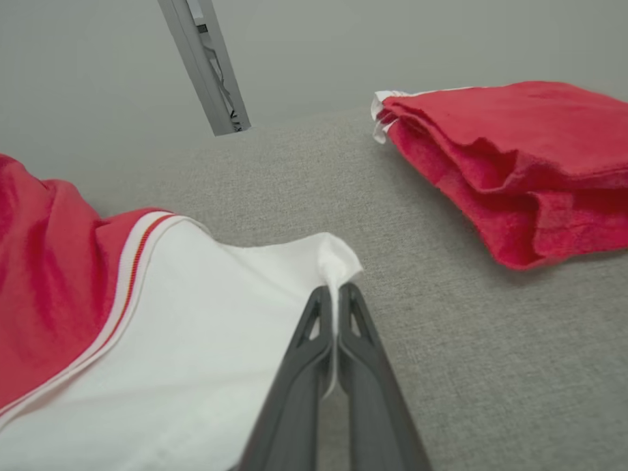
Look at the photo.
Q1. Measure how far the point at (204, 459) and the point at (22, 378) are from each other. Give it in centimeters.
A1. 8.7 cm.

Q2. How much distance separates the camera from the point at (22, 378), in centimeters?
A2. 13.3 cm.

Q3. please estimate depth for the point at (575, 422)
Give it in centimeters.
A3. 10.0 cm.

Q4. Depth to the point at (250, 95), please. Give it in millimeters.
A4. 569 mm.

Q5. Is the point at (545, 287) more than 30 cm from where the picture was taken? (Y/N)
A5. N.

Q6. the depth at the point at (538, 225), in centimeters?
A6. 12.1 cm.

